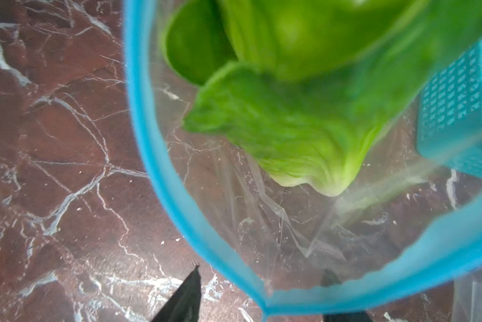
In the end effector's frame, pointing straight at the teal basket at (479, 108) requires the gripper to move up.
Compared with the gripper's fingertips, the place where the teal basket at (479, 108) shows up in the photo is higher.
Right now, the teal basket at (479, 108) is 244 millimeters from the gripper tips.
